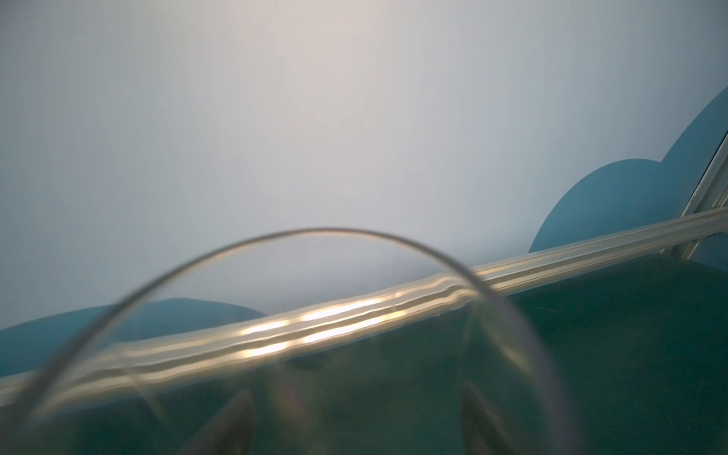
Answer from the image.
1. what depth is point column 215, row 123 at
19.2 cm from the camera.
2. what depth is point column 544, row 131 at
30.1 cm from the camera.
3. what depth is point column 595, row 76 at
29.1 cm from the camera.
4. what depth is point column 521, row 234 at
36.6 cm from the camera.
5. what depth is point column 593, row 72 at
28.8 cm from the camera.
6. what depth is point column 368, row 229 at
27.7 cm from the camera.
